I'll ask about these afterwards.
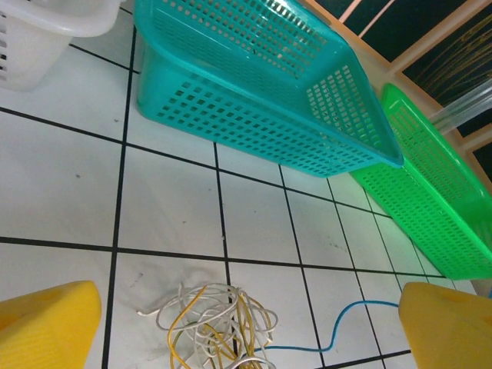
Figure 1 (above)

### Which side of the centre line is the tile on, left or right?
left

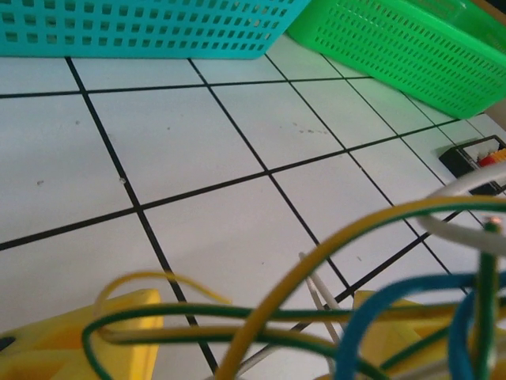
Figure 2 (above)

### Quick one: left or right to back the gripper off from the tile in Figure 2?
right

